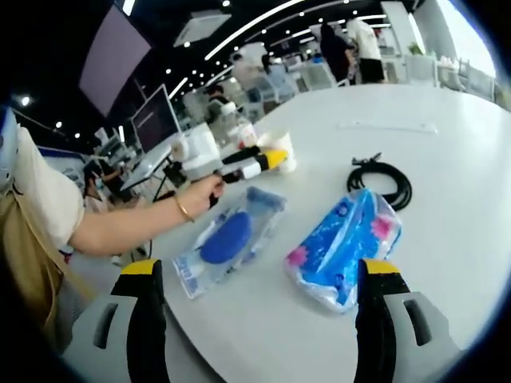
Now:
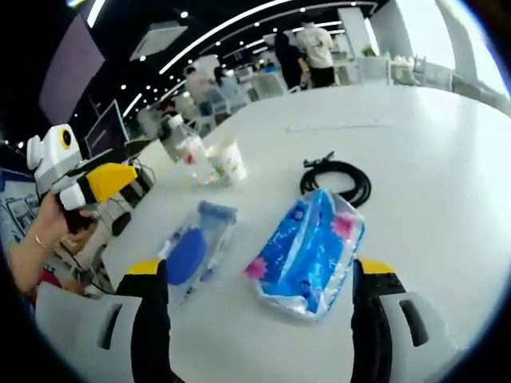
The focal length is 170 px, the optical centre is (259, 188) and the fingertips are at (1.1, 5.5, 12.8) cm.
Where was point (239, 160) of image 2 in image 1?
[290, 152]
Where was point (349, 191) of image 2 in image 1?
[392, 194]
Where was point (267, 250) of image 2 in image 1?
[310, 241]
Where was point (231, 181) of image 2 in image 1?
[281, 171]
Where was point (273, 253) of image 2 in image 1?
[315, 244]
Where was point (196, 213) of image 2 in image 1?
[244, 197]
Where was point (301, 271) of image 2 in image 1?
[338, 265]
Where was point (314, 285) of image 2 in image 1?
[348, 279]
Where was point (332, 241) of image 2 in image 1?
[370, 240]
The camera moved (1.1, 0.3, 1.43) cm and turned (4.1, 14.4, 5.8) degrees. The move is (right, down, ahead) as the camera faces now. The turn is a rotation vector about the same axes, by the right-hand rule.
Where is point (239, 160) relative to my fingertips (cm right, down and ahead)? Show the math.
Match in image 1: (290, 152)
Lens distortion: small
Corrected for the turn = (290, 152) rotated by (-4.1, -14.4, -5.8) degrees = (244, 164)
Shift in x = 244 - 239 = 5 px, too small to triangulate
Depth by eye ≈ 32.6 cm
Right of the camera = (x - centre x) · depth / focal length = (239 - 259) · 32.6 / 170 = -3.8 cm
Down from the camera = (y - centre y) · depth / focal length = (160 - 188) · 32.6 / 170 = -5.4 cm
Offset = (right, down, depth) - fingertips = (-3.8, -5.4, 32.6) - (1.1, 5.5, 12.8) = (-4.9, -10.9, 19.8) cm
Would closing now pinch that exact spot? no
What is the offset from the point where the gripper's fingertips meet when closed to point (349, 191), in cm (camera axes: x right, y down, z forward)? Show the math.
Match in image 1: (392, 194)
Lens distortion: too large to triangulate
Depth by eye ≈ 21.2 cm
Right of the camera ≈ 12.5 cm
Down from the camera ≈ 0.5 cm
Offset = (right, down, depth) - fingertips = (12.5, 0.5, 21.2) - (1.1, 5.5, 12.8) = (11.4, -5.0, 8.4) cm
Would closing now pinch that exact spot? no
